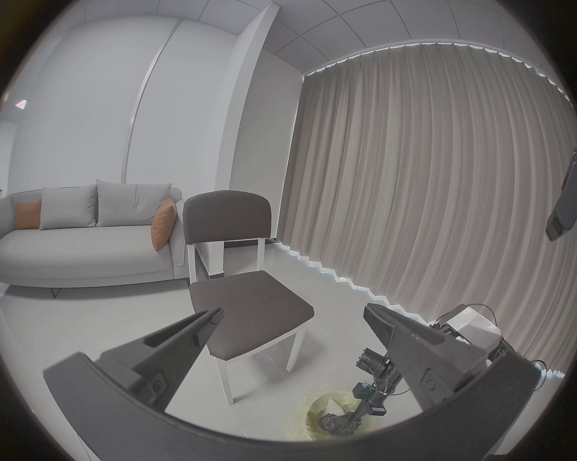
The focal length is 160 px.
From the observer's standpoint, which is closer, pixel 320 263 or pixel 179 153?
pixel 179 153

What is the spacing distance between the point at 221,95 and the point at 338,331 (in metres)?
2.12

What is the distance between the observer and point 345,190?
1.65 meters

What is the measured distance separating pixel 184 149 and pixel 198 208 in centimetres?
133.6

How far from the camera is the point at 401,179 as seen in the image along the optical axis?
3.970 ft

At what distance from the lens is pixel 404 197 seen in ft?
3.84

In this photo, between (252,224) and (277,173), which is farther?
(277,173)

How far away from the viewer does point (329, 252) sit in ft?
5.98

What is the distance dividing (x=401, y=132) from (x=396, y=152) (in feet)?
0.77

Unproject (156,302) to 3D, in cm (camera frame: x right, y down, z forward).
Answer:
(-93.5, 50.6, 83.1)

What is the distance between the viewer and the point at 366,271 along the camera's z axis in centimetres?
148.6

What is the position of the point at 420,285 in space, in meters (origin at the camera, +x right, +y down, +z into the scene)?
(1.141, 0.472, 1.057)

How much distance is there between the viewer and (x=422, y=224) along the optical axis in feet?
3.48

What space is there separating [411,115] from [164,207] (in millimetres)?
2179

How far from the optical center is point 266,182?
7.050ft

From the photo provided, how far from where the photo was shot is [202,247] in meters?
1.34

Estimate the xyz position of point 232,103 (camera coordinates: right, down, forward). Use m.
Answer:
(-0.425, -0.959, 0.917)

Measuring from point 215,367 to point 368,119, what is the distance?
94.28 inches

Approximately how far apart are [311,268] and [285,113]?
2252 mm

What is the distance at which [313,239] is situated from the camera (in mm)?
1962

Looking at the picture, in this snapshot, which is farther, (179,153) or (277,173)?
(277,173)

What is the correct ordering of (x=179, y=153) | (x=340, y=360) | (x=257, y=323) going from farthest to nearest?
(x=179, y=153) → (x=340, y=360) → (x=257, y=323)

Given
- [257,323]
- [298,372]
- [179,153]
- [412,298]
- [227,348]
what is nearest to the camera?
[227,348]
